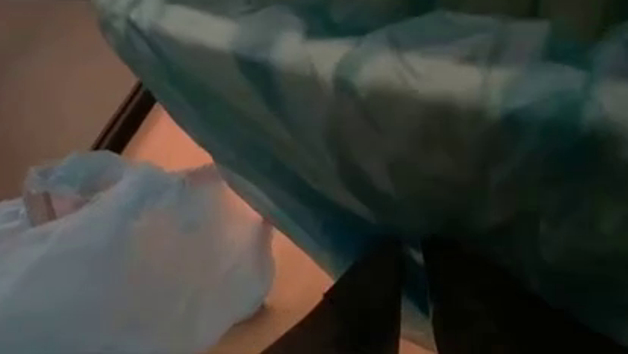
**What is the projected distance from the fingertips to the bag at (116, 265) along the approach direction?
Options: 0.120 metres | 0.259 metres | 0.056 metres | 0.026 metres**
0.120 metres

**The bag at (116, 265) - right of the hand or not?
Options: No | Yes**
No

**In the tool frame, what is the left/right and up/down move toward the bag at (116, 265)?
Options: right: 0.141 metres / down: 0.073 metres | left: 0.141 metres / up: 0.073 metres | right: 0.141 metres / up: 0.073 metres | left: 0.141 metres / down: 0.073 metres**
left: 0.141 metres / down: 0.073 metres

